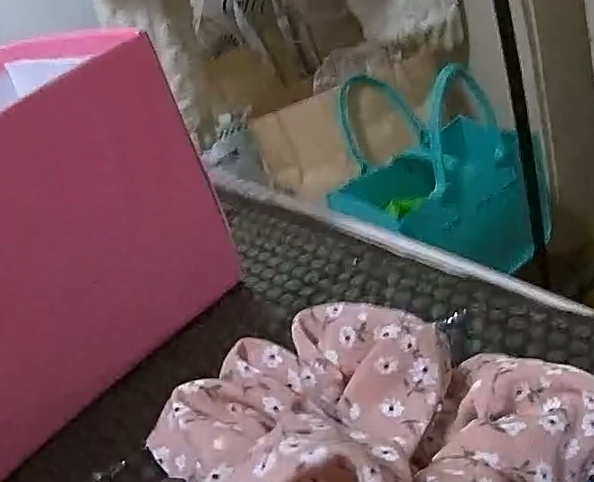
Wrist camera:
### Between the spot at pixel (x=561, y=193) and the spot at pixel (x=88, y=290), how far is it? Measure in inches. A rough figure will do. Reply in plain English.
The 3D distance between the spot at pixel (x=88, y=290) and the spot at pixel (x=561, y=193) comes to 36 in.

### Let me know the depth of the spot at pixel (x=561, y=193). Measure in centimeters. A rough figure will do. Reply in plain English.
The range from the camera to the spot at pixel (x=561, y=193) is 99 cm.

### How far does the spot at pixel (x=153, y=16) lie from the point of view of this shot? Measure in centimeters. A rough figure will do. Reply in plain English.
The z-distance from the camera to the spot at pixel (x=153, y=16) is 92 cm.

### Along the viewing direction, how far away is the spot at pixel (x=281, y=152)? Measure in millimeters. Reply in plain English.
In this image, the depth of the spot at pixel (x=281, y=152) is roughly 1085 mm.

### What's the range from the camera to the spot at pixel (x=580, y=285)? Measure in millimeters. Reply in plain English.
Measured from the camera, the spot at pixel (x=580, y=285) is 983 mm away.

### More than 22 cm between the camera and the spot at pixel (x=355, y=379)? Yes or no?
No

